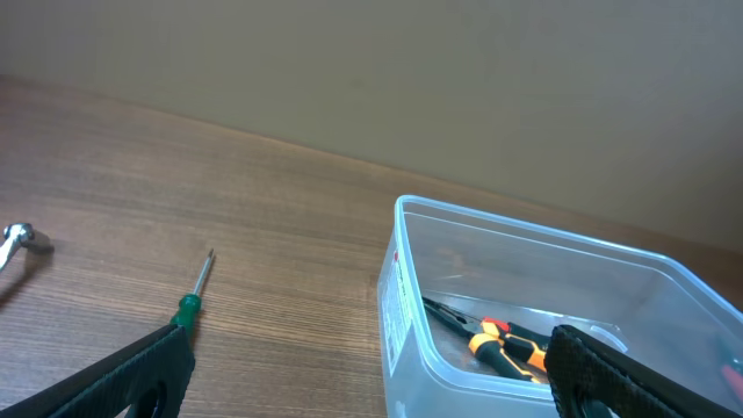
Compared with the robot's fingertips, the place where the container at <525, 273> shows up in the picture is higher.
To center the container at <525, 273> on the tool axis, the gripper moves 157 millimeters right and 155 millimeters down.
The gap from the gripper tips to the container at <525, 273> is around 331 millimeters.
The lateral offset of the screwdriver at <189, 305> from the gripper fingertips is 133 millimeters left.
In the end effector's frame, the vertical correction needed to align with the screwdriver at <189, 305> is 112 millimeters down.
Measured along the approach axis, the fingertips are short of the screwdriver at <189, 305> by 145 millimeters.
